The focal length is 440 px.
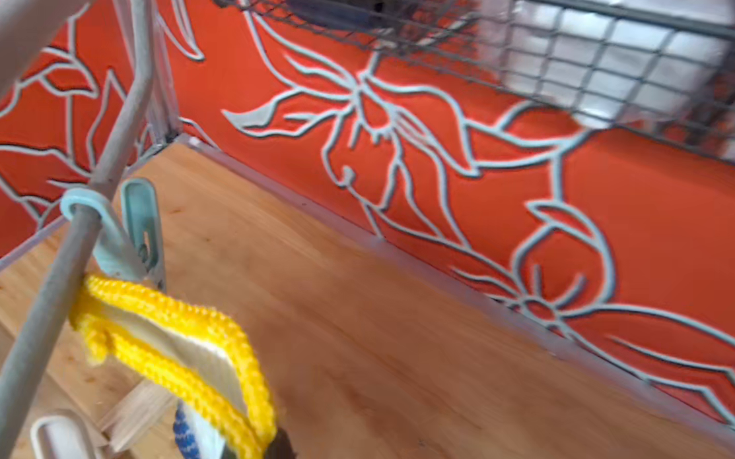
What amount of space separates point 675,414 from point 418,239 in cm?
23.0

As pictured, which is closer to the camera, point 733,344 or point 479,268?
point 733,344

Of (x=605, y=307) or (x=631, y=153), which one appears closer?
(x=631, y=153)

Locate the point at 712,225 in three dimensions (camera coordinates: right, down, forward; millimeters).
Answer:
(213, -5, 350)

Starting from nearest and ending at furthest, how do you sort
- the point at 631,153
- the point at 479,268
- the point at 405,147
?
1. the point at 631,153
2. the point at 405,147
3. the point at 479,268

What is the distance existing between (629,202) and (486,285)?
14.5 centimetres

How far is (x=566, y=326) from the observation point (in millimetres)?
455

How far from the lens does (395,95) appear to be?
15.81 inches

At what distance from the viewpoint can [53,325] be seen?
9.0 cm

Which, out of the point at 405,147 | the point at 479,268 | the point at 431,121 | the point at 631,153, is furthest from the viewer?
the point at 479,268

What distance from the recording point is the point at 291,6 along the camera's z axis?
9.14 inches

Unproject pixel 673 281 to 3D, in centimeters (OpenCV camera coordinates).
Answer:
(21.0, 3.2, 38.5)

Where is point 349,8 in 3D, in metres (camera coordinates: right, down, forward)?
(-0.010, -0.103, 0.219)

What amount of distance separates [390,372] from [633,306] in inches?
7.58

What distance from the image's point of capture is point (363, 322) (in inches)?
16.80

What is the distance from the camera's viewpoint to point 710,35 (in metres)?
0.133

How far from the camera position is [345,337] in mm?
414

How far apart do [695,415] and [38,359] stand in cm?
48.5

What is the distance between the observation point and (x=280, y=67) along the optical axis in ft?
1.458

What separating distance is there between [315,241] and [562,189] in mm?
225

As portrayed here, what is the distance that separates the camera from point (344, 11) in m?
0.222

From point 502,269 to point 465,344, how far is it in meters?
0.076

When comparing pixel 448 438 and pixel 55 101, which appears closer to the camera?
pixel 448 438
